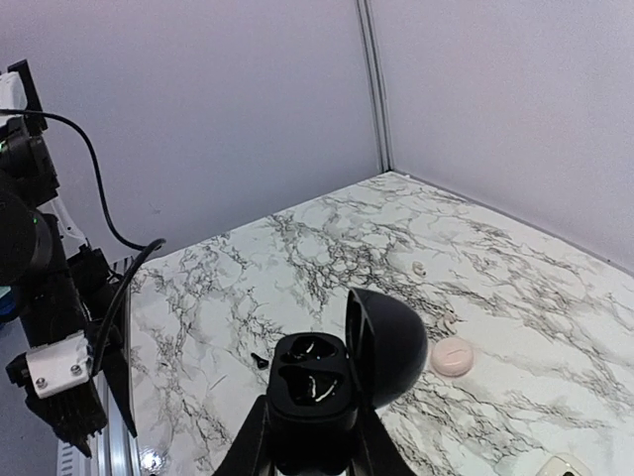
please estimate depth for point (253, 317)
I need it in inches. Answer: The camera is 19.2 inches from point (253, 317).
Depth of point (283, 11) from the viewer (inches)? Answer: It's roughly 27.2 inches from the lens.
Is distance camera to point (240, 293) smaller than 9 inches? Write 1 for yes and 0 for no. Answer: 0
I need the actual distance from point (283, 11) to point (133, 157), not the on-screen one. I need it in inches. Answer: It comes to 19.2 inches.
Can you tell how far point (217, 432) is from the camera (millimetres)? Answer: That's 323 millimetres.
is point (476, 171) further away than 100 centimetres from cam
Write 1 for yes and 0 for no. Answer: 0
